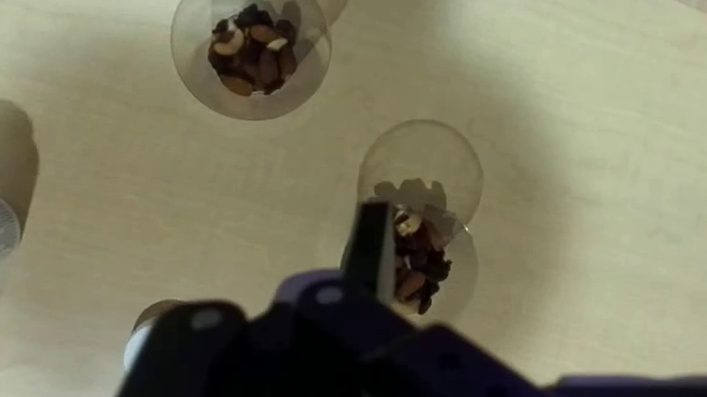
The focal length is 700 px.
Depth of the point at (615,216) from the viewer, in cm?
52 centimetres

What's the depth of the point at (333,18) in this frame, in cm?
48 centimetres

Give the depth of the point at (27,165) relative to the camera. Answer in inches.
18 inches

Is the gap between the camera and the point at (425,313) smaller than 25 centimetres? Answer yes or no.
no

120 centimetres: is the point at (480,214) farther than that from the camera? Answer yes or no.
no

